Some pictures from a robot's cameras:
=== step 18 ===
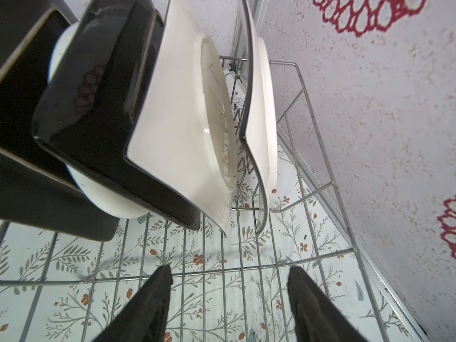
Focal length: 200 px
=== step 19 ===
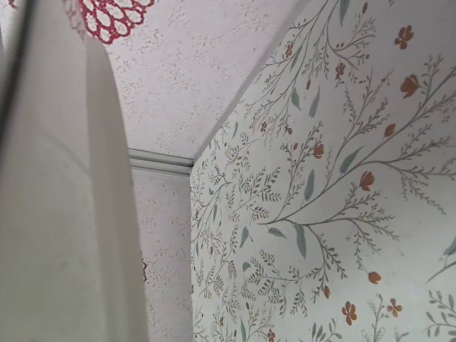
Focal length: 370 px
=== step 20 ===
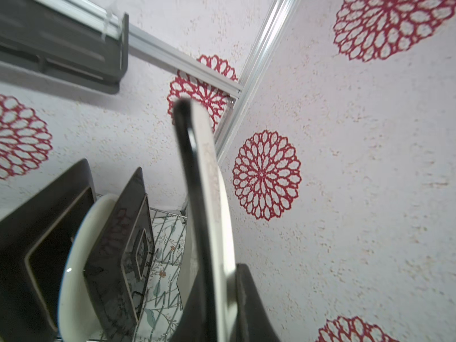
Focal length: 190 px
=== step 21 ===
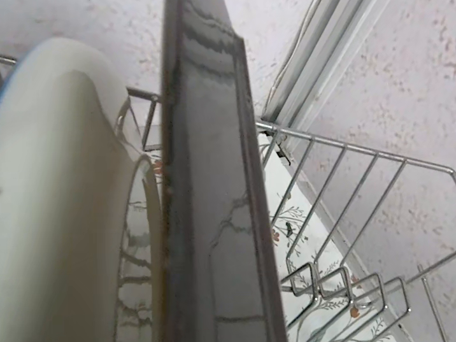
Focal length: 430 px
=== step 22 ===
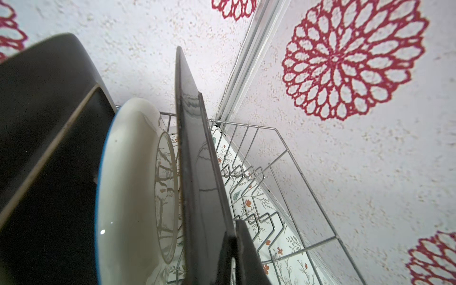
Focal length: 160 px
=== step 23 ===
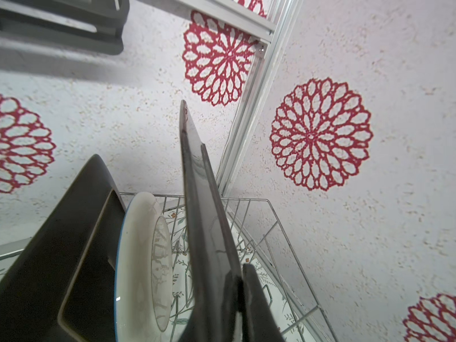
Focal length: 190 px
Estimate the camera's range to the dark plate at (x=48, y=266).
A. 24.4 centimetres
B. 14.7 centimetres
B
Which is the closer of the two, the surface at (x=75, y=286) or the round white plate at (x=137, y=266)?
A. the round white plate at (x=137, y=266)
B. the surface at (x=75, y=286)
B
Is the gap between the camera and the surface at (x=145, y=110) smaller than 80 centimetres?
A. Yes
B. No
A
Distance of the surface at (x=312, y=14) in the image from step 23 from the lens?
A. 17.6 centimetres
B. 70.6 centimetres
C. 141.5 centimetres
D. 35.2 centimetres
D
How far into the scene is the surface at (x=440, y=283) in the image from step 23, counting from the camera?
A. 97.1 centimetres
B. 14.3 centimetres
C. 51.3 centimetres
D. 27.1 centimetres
D
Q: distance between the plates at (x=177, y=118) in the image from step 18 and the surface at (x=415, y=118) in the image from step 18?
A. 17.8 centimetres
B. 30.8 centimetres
B
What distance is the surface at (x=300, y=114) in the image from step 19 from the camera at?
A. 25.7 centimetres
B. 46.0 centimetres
B
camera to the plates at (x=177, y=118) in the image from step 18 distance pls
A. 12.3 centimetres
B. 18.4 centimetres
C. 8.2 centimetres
A
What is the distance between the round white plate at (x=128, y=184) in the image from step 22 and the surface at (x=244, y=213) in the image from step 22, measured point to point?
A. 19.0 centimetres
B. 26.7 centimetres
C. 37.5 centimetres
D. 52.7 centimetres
B
